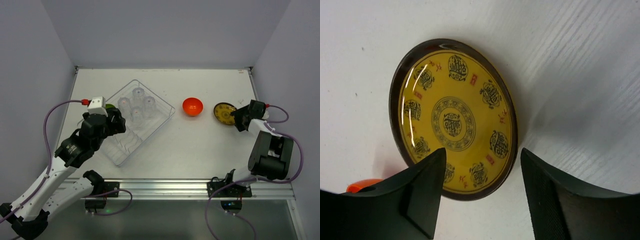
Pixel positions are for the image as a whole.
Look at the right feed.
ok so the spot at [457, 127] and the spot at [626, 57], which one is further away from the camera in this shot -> spot at [457, 127]
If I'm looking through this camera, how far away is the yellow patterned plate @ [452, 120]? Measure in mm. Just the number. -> 189
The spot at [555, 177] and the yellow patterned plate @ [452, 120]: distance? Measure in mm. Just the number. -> 121
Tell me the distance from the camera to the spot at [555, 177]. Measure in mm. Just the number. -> 90
